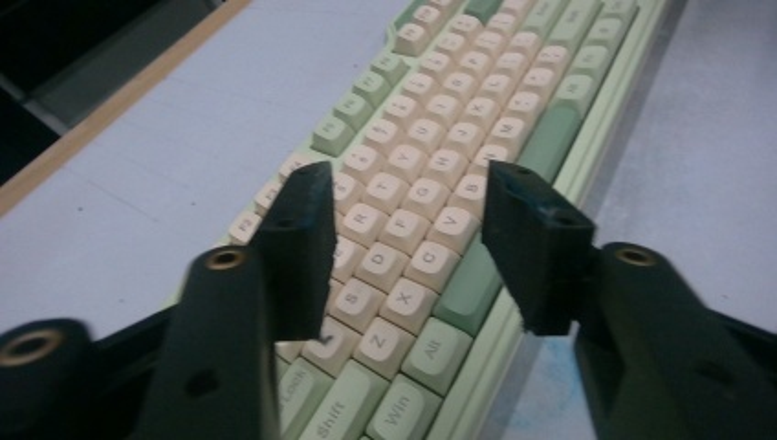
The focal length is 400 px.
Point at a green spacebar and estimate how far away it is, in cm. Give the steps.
Location: (462, 307)
Endpoints: (455, 274), (493, 296)
Span in pixels = √((493 - 455)² + (296 - 274)²) = 44 px
Real span ≈ 1.6 cm
Distance = focal length × real span / span in pixels = 400 × 1.6 / 44 = 14.5 cm
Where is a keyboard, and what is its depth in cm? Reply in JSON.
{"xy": [497, 79], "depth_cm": 20.7}
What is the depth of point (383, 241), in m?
0.171
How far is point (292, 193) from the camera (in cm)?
9.2
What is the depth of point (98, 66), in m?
1.385
